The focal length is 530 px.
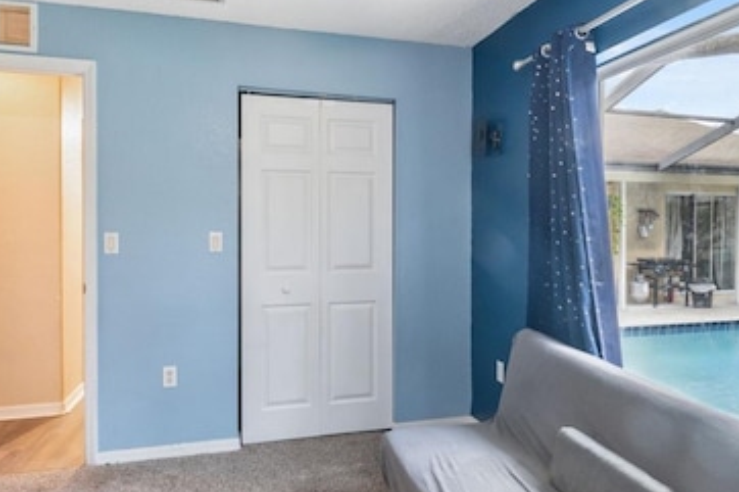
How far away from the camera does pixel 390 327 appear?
3380 mm

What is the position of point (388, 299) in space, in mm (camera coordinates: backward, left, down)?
(-3366, -131, 333)

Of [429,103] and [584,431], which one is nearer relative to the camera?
[584,431]

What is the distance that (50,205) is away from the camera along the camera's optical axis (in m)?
3.73

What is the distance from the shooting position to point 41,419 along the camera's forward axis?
11.9 ft

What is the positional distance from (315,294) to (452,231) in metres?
0.97

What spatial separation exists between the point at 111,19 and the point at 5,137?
1340mm

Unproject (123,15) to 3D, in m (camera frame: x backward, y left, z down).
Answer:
(-2.93, 1.33, -1.25)

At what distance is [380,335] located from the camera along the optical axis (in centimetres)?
337

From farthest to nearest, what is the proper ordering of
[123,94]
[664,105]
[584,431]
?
[123,94] > [664,105] > [584,431]

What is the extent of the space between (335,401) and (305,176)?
1390mm

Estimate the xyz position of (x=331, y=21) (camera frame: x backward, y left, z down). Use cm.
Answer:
(-302, 21, -128)

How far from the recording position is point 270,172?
10.4 ft

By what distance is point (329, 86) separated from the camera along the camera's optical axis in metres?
3.21

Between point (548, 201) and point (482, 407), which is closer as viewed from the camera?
point (548, 201)

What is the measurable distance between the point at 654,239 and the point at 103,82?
9.60 ft

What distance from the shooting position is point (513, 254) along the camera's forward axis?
2975mm

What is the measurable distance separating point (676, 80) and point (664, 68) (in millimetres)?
83

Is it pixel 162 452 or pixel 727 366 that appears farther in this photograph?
pixel 162 452

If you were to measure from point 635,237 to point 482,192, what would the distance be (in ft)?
3.40

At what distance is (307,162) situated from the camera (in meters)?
3.22

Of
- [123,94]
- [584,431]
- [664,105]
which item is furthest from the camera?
[123,94]

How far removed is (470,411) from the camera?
11.5ft
